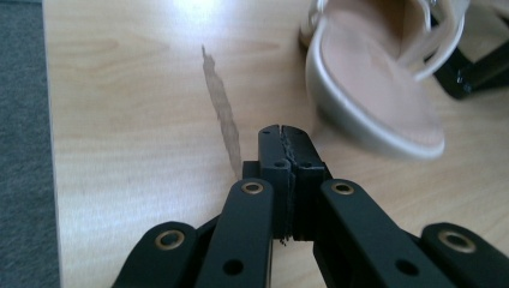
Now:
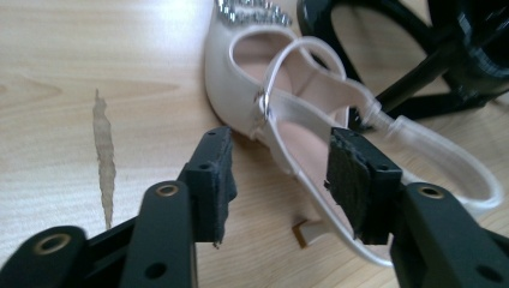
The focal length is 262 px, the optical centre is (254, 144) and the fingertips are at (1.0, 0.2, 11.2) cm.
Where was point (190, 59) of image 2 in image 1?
[284, 18]
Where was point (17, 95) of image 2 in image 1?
[129, 50]
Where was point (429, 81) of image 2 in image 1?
out of view
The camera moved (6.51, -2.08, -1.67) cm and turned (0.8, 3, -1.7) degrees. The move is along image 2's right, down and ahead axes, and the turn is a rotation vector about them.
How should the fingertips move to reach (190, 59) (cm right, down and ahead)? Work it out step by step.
Match in image 1: (284, 18)
Lens distortion: small
Corrected for the turn = (284, 18) rotated by (-0.8, -3, 1.7) degrees = (274, 24)
Shift in x = 274 - 190 = 84 px
Pixels from centre = 274 - 254 = 20 px
Depth = (focal length * move right - pixels from centre * move ahead) / shift = (262 * 6.51 - 20 * (-1.67)) / 84 = (1705.62 - (-33.4)) / 84 = 1739.02 / 84 = 20.7 cm
Right of the camera = (x - centre x) * depth / focal length = (190 - 254) * 20.7 / 262 = -5.1 cm
Down from the camera = (y - centre y) * depth / focal length = (59 - 144) * 20.7 / 262 = -6.7 cm
Offset = (right, down, depth) - fingertips = (-5.1, -6.7, 20.7) - (1.0, 0.2, 11.2) = (-6.1, -6.9, 9.5) cm
Between the fingers? no
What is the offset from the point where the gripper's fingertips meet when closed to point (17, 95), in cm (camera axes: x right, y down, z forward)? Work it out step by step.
Match in image 1: (129, 50)
Lens distortion: small
Corrected for the turn = (129, 50) rotated by (-0.8, -3, 1.7) degrees = (115, 48)
Shift in x = 115 - 17 = 98 px
Pixels from centre = 115 - 254 = -139 px
Depth = (focal length * move right - pixels from centre * move ahead) / shift = (262 * 6.51 - (-139) * (-1.67)) / 98 = (1705.62 - 232.13) / 98 = 1473.49 / 98 = 15.0 cm
Right of the camera ~ -13.8 cm
Down from the camera ~ -2.9 cm
Offset = (right, down, depth) - fingertips = (-13.8, -2.9, 15.0) - (1.0, 0.2, 11.2) = (-14.8, -3.1, 3.8) cm
Between the fingers? no
